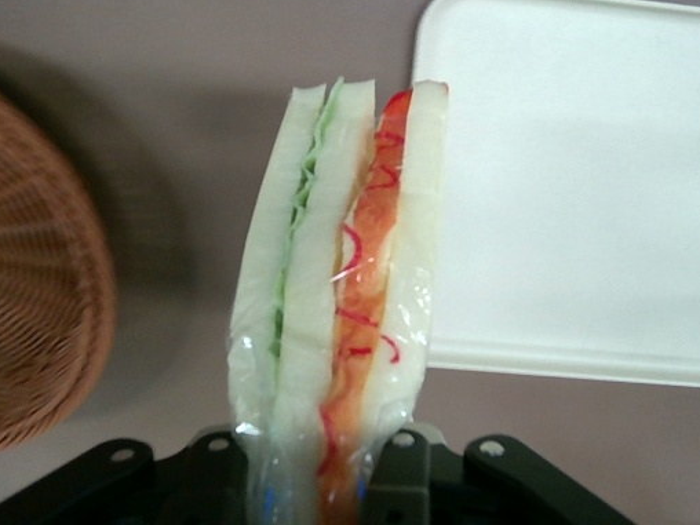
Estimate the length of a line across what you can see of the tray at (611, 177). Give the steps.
Actual size ≈ 27.0 cm
Edge pixels: (610, 380), (639, 2)
Apparent size = √((639 − 610)² + (380 − 2)²) = 379 px
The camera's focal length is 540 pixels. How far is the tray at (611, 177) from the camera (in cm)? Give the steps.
Distance from the camera = focal length × actual size ÷ apparent size = 540 × 27.0 ÷ 379 = 38.5 cm
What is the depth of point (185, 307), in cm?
39.6
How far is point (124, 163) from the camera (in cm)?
35.8
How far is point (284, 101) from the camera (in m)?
0.34
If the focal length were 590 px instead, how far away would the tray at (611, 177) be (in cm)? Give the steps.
Distance from the camera = focal length × actual size ÷ apparent size = 590 × 27.0 ÷ 379 = 42.0 cm
